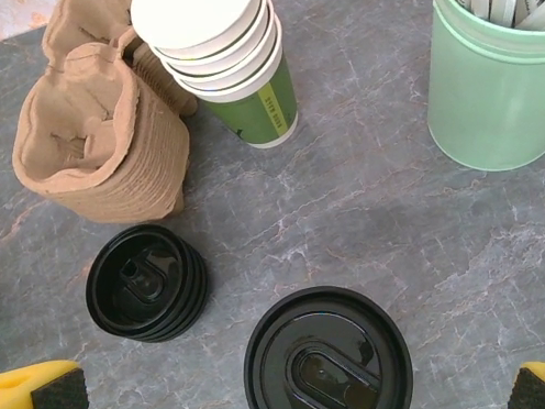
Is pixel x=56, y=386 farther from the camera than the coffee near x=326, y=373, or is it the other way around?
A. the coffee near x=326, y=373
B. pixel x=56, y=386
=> A.
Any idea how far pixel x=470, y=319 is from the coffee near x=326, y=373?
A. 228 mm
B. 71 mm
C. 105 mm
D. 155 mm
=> D.
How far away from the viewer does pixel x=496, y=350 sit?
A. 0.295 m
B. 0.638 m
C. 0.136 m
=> A.
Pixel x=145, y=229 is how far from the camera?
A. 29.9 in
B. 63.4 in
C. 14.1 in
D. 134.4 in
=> C.
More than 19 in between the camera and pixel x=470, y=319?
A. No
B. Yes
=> A.
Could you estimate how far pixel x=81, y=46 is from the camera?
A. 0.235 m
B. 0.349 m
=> B.
